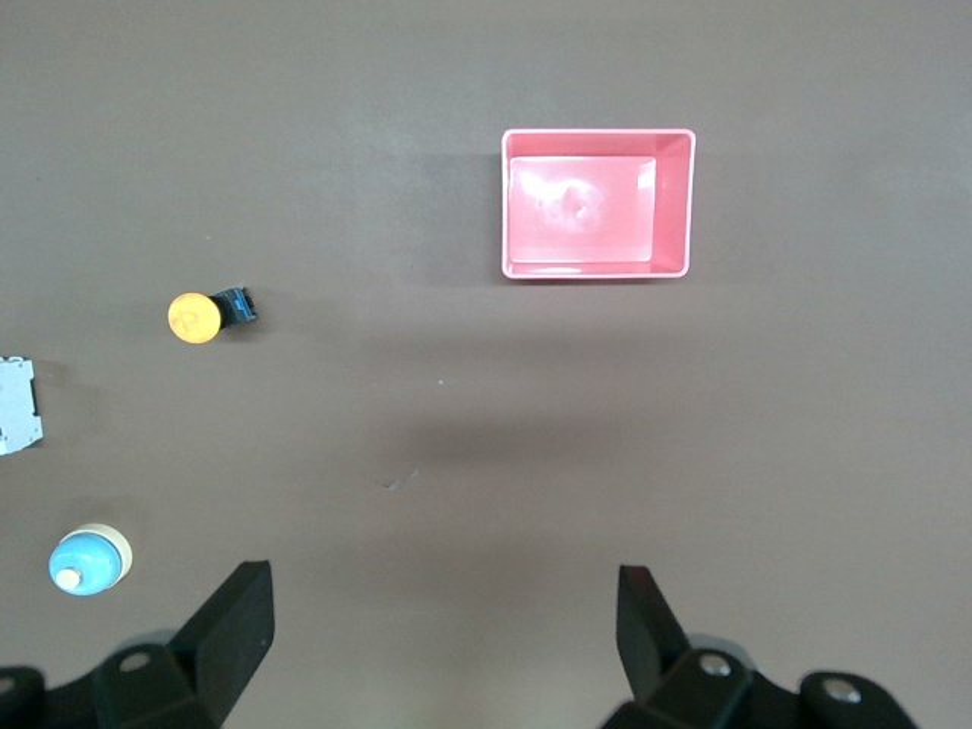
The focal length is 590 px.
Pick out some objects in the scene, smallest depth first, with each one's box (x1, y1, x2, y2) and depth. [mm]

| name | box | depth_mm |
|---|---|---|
| yellow round cap | [169, 293, 222, 343] | 443 |
| dark blue block | [210, 287, 258, 328] | 491 |
| light blue plastic part | [0, 357, 43, 456] | 506 |
| pink plastic bin | [503, 129, 696, 279] | 509 |
| light blue plastic part | [49, 532, 123, 595] | 519 |

